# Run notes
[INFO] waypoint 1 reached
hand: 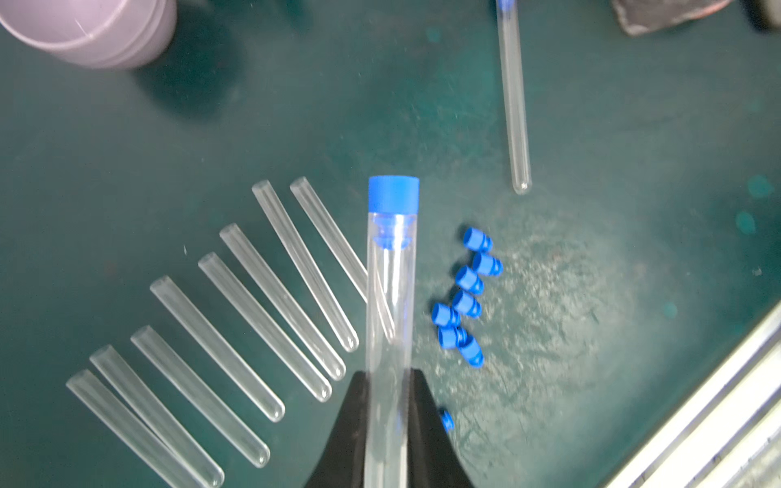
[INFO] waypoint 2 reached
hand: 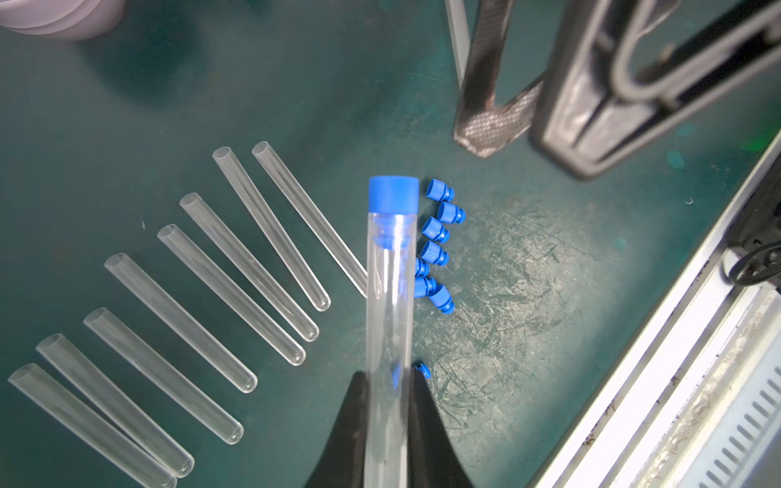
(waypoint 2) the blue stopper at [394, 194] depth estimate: 7.9 centimeters.
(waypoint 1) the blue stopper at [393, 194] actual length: 1.5 centimeters.
